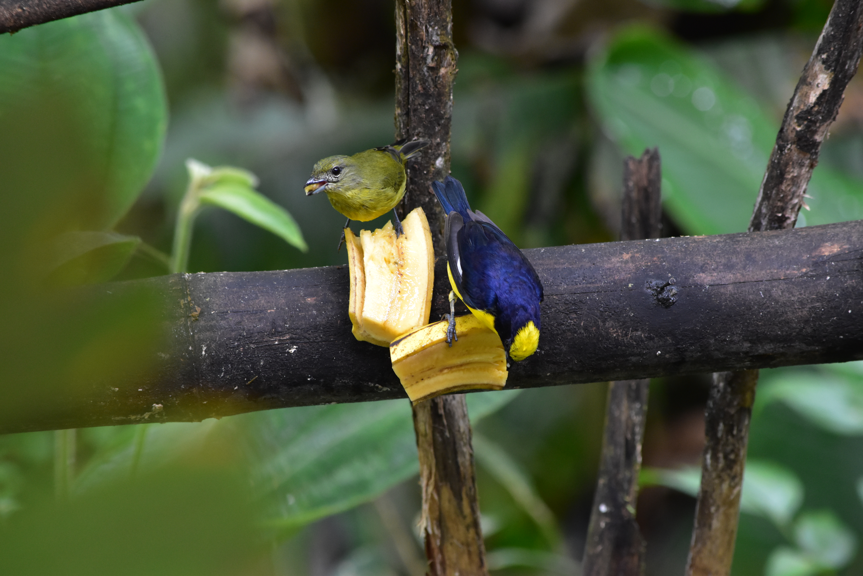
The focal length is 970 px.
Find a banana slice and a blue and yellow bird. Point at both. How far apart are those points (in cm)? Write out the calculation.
Banana slice: at (391, 279), depth ≈ 49.8 cm
Blue and yellow bird: at (488, 275), depth ≈ 49.8 cm
Offset in the image plane ≈ 5.0 cm
Depth offset = 49.8 − 49.8 = 0.0 cm
Distance = √(offset in the image plane² + depth offset²) = √(5.0² + 0.0²) = 5.0 cm
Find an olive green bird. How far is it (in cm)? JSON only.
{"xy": [365, 180], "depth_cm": 56.1}
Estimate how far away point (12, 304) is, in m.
0.220
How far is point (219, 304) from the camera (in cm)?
48.0
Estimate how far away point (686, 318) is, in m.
0.480
